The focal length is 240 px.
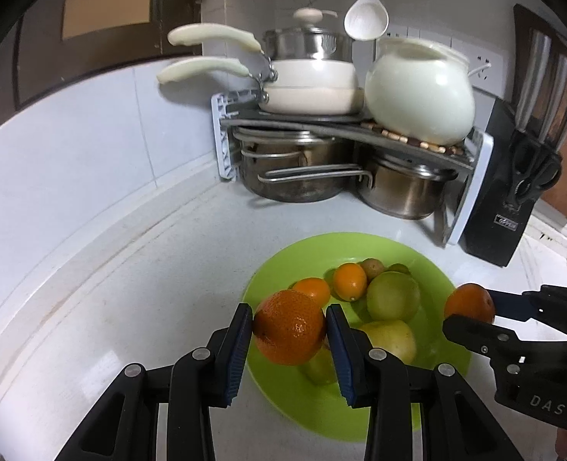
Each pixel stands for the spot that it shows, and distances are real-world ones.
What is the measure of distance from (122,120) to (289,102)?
23.2 cm

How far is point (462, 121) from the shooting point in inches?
7.63

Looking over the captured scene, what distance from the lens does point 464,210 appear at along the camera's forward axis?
0.23 meters

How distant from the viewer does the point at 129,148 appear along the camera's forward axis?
0.27 metres

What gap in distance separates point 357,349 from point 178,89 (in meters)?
0.39

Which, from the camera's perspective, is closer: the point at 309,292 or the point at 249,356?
the point at 249,356

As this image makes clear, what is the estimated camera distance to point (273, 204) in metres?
0.37

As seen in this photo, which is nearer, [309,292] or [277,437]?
[277,437]

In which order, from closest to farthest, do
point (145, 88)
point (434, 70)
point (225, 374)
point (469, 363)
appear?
point (225, 374)
point (469, 363)
point (434, 70)
point (145, 88)

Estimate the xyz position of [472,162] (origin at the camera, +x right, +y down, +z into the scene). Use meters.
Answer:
(0.219, -0.085, 0.202)

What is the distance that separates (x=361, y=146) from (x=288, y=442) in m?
0.38

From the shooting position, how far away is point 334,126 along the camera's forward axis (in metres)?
0.28

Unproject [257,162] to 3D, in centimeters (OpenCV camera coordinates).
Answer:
(-3.8, -10.0, 33.9)

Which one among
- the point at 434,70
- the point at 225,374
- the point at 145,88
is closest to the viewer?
the point at 225,374

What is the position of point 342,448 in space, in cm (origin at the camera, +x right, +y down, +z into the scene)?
(4.1, 15.3, 11.0)

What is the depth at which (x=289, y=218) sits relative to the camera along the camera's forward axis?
0.34m

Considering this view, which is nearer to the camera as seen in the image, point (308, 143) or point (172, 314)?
point (172, 314)

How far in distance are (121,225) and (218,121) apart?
22.0 cm

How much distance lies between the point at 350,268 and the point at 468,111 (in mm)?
236

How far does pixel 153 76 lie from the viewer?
0.25 meters

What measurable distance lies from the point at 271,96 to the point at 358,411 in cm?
37.5

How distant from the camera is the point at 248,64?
1.040 ft

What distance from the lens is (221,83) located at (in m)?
0.36
